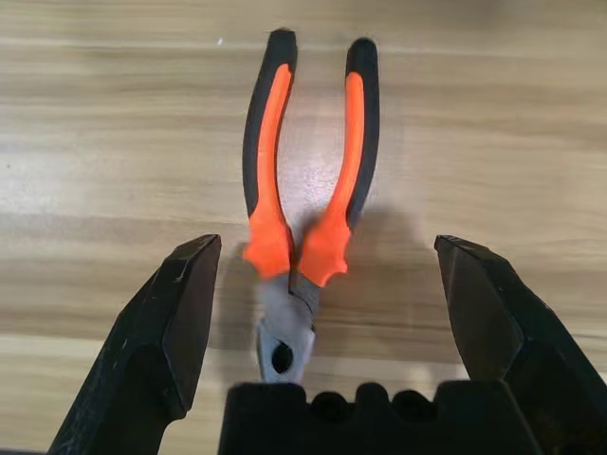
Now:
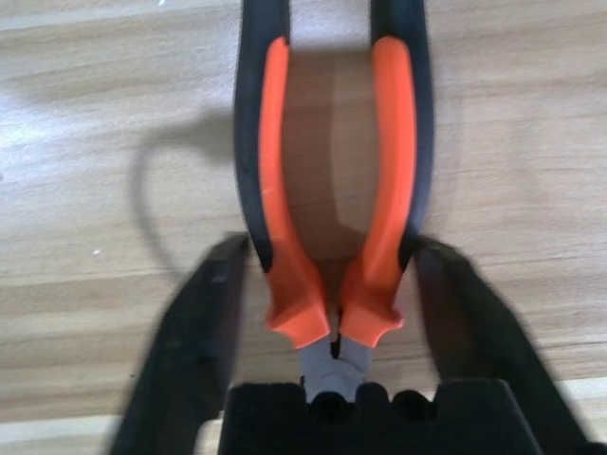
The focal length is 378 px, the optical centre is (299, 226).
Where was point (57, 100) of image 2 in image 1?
[133, 91]
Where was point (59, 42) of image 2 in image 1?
[146, 57]
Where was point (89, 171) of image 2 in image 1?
[140, 139]
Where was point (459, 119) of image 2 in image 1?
[400, 137]
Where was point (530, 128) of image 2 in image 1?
[448, 149]
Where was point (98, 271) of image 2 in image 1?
[124, 213]
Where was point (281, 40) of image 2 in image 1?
[286, 66]
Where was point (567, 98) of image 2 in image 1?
[472, 133]
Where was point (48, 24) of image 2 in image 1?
[143, 47]
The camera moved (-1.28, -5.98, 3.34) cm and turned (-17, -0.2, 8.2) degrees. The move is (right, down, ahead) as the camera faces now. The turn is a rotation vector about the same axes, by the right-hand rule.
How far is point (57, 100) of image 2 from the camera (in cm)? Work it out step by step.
In image 1: (133, 91)
Lens distortion: small
Corrected for the turn = (133, 91) rotated by (17, 0.2, -8.2) degrees = (79, -23)
Parallax in y = -23 − 100 = -123 px
Pixels from centre = -23 − 226 = -249 px
Depth = (focal length × move down − pixels from centre × move ahead) ÷ parallax = (378 × (-5.98) − (-249) × 3.34) ÷ (-123) = (-2260.44 − (-831.66)) ÷ (-123) = -1428.78 ÷ (-123) = 11.6 cm
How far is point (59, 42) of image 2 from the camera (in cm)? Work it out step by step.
In image 1: (146, 57)
Lens distortion: small
Corrected for the turn = (146, 57) rotated by (17, 0.2, -8.2) degrees = (81, -71)
Parallax in y = -71 − 42 = -113 px
Pixels from centre = -71 − 226 = -297 px
Depth = (focal length × move down − pixels from centre × move ahead) ÷ parallax = (378 × (-5.98) − (-297) × 3.34) ÷ (-113) = (-2260.44 − (-991.98)) ÷ (-113) = -1268.46 ÷ (-113) = 11.2 cm
